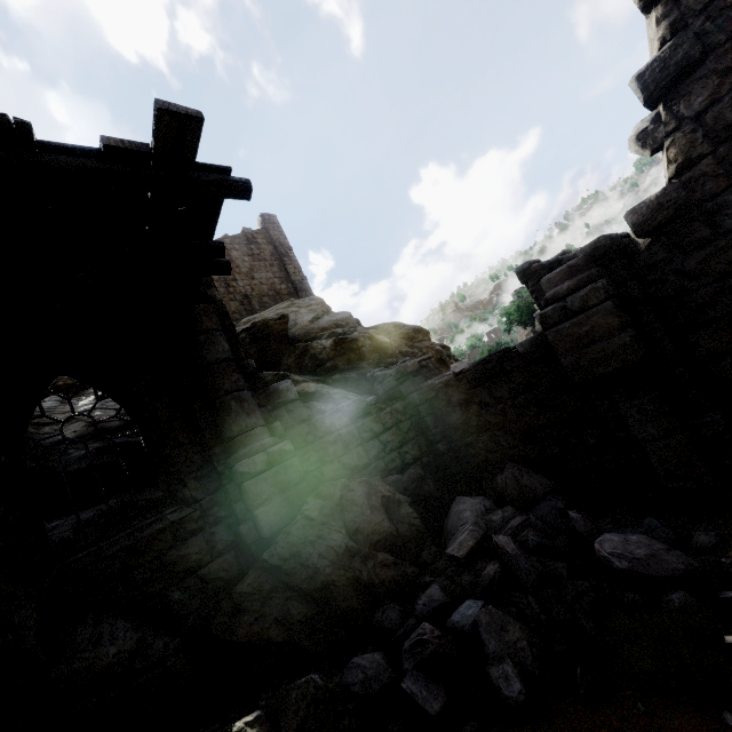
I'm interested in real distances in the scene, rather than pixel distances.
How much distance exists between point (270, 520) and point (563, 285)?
5.69 meters

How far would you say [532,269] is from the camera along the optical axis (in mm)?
6043

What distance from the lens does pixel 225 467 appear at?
6.21 meters

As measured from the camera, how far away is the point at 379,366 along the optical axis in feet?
46.3

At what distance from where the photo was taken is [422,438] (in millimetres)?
8945

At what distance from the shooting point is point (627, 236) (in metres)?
5.86

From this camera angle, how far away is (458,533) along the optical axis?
5.93 m

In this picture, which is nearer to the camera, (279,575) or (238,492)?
(279,575)

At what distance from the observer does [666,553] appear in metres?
3.90

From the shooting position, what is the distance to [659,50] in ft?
14.9

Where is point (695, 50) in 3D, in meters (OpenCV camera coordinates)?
(3.82, -3.65, 4.24)

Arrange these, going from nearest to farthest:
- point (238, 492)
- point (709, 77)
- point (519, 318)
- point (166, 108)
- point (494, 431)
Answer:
1. point (166, 108)
2. point (709, 77)
3. point (238, 492)
4. point (494, 431)
5. point (519, 318)

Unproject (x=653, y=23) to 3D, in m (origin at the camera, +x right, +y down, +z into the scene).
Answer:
(3.59, -4.27, 4.57)

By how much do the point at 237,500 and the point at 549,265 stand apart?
6365mm

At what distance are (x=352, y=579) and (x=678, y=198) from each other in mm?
6732

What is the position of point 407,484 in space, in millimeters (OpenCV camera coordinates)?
(893, 2533, 7832)

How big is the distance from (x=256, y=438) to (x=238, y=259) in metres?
21.5

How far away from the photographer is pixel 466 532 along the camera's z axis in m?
5.44

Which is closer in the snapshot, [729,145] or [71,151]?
[71,151]

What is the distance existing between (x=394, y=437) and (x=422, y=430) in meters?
0.91

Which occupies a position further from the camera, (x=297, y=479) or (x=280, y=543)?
(x=297, y=479)

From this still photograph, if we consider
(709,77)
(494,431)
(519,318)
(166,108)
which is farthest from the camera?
(519,318)

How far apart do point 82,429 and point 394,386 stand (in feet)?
24.0
